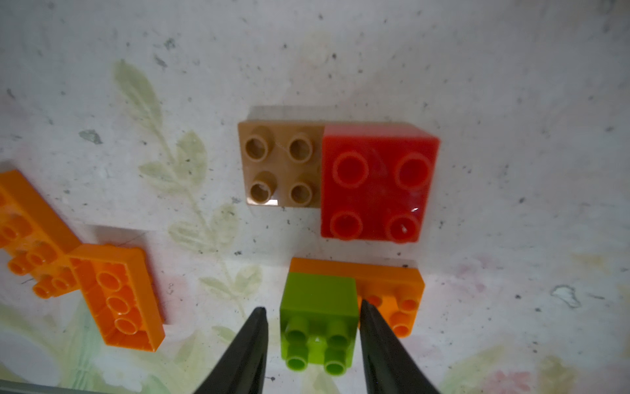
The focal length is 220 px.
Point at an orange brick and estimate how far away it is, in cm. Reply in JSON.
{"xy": [110, 268], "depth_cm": 11.1}
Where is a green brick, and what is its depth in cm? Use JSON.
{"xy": [320, 305], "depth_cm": 9.1}
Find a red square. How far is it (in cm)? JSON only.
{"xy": [377, 159], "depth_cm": 6.0}
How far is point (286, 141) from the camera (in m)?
0.080
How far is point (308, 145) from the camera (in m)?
0.079
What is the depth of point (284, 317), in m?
0.091
